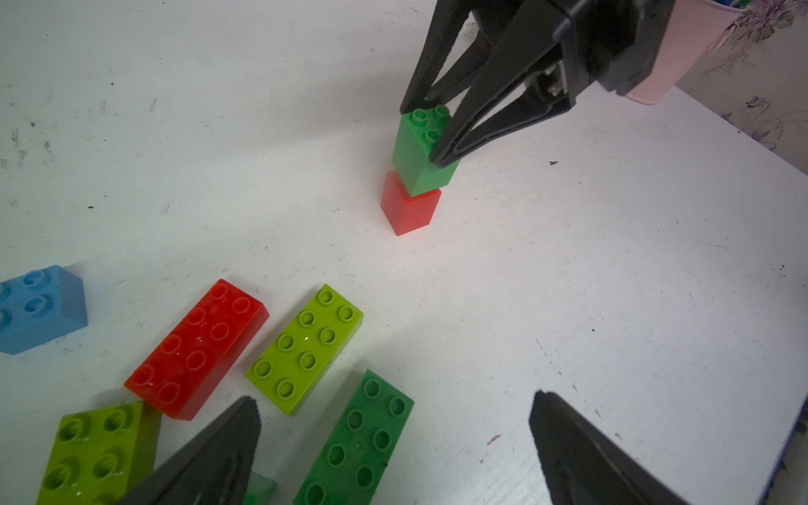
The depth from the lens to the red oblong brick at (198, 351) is 15 centimeters.
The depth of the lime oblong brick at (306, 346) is 16 centimeters.
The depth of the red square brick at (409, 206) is 20 centimeters.
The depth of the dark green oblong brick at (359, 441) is 14 centimeters.
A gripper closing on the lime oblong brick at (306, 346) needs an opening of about 3 centimeters.
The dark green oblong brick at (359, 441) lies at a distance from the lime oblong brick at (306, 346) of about 5 centimeters.
